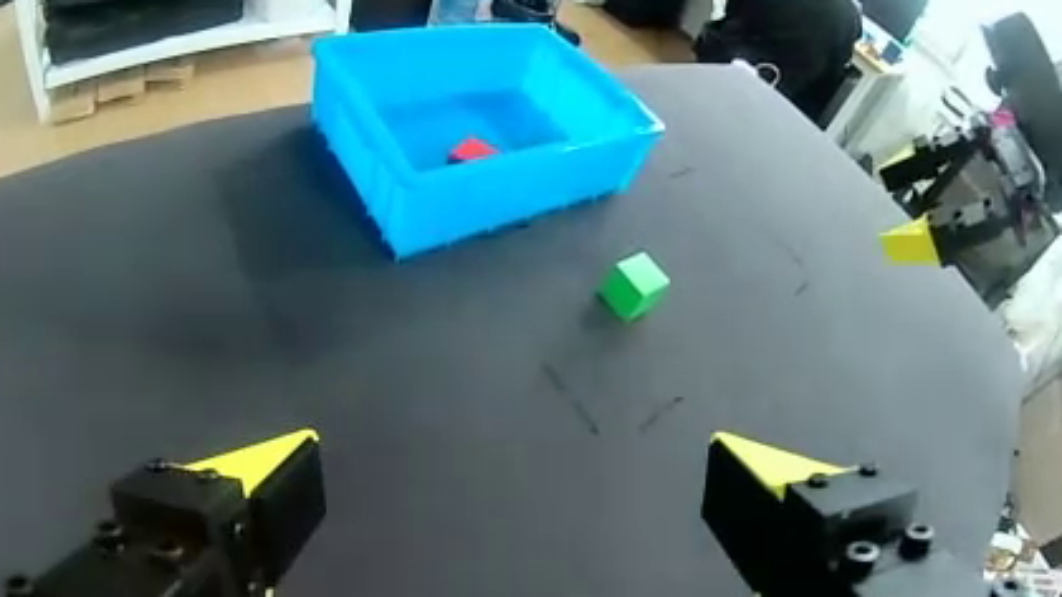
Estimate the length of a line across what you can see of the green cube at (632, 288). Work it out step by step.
Actual size ≈ 4.2 cm
Edge pixels: (612, 309), (657, 264)
Apparent size = √((657 − 612)² + (309 − 264)²) = 64 px
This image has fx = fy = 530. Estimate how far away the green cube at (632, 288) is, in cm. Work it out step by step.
Distance = focal length × actual size / apparent size = 530 × 4.2 / 64 = 34.8 cm
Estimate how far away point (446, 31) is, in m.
0.41
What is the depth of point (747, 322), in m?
0.38
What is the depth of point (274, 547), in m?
0.08
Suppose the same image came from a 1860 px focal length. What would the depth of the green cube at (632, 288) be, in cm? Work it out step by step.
Distance = focal length × actual size / apparent size = 1860 × 4.2 / 64 = 122.1 cm
